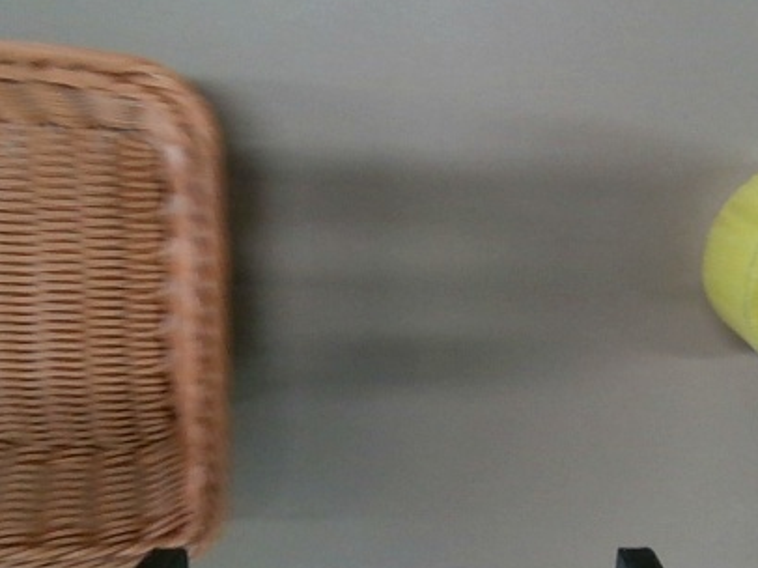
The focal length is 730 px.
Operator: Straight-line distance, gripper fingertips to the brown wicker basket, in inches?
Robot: 11.2 inches
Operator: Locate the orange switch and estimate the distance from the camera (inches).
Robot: orange switch not visible
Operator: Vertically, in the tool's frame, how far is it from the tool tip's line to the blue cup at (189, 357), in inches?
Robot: can't see any blue cup
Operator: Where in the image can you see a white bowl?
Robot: can't see any white bowl
